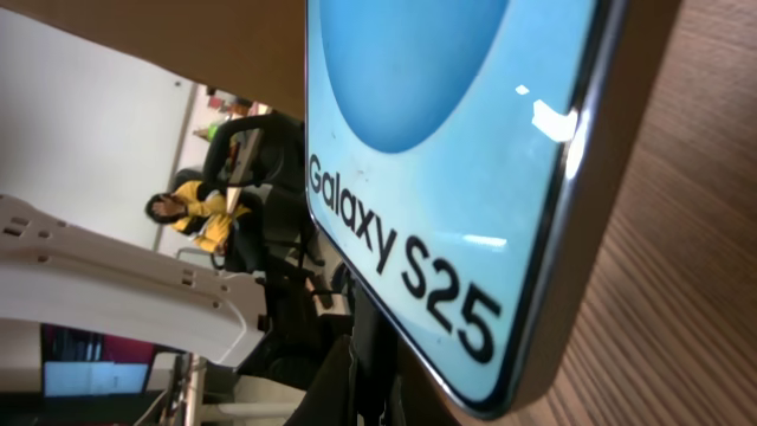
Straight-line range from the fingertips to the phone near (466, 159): seven centimetres.
